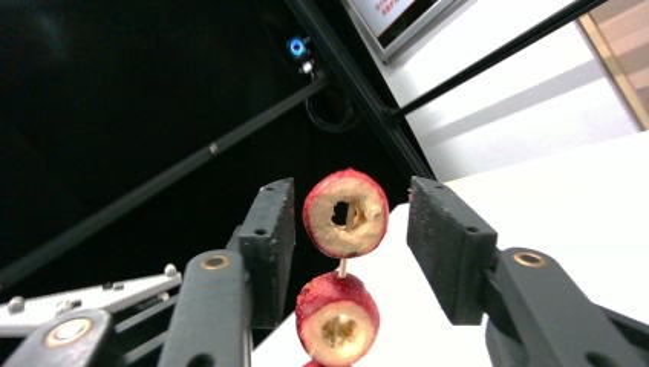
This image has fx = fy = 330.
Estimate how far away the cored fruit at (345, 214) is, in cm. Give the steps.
Physical size ~ 2.1 cm
Edges: (308, 233), (385, 195)
Apparent size = sqrt((385 - 308)**2 + (233 - 195)**2) = 86 px
Depth = focal length * physical size / apparent size = 330 * 2.1 / 86 = 8.1 cm
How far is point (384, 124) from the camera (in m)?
1.563
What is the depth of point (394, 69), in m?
1.796
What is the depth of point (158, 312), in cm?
6.1
